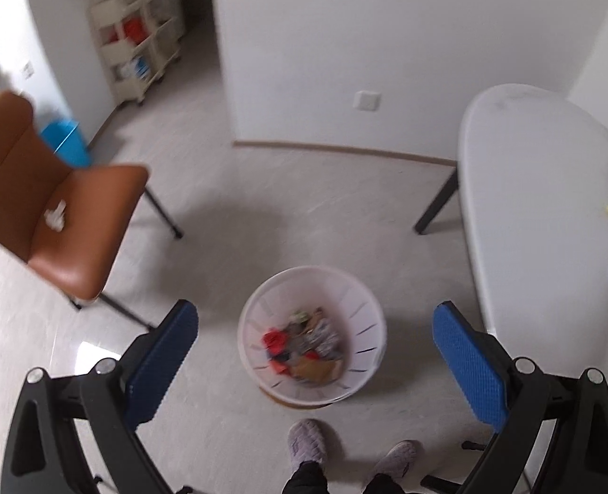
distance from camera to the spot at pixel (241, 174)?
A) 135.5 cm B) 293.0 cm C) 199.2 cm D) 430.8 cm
A)
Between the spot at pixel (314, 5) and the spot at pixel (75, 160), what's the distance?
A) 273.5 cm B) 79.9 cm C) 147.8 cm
C)
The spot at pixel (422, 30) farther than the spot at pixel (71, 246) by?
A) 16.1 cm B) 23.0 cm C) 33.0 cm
A)
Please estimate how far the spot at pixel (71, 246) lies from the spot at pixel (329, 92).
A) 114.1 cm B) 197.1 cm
A)
